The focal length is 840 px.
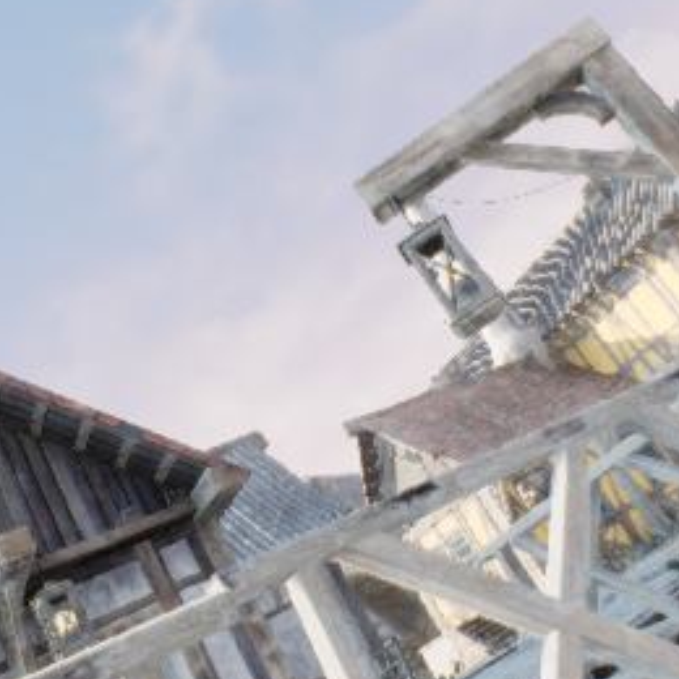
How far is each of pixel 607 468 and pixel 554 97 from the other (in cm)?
221

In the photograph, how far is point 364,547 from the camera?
7.13 ft

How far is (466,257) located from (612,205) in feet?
65.7

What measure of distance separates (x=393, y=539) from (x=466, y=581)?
227mm

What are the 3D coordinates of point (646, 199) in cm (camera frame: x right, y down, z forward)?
(747, -339, 2066)

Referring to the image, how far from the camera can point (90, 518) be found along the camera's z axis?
7.85 meters

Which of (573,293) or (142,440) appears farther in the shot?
(573,293)

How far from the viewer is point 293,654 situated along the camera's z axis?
13.7 metres

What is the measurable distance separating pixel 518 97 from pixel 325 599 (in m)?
3.17

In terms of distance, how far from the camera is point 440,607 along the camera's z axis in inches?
777

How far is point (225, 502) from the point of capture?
27.5 feet

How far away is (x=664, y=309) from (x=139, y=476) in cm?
1585

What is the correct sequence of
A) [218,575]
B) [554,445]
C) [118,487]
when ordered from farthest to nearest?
1. [118,487]
2. [554,445]
3. [218,575]

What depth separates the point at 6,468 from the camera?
7.84 m

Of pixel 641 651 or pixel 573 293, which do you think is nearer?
pixel 641 651

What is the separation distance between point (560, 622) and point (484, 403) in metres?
18.4

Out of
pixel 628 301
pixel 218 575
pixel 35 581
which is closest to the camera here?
pixel 218 575

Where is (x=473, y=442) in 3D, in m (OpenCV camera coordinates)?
(2.98, 2.33, 18.75)

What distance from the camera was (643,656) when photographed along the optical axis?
2.32m

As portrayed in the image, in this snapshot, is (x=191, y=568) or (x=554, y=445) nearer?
(x=554, y=445)

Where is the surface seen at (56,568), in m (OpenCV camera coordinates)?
(-2.57, 2.08, 7.49)

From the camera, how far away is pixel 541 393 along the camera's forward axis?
21.5 m

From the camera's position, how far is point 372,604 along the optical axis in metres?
24.2
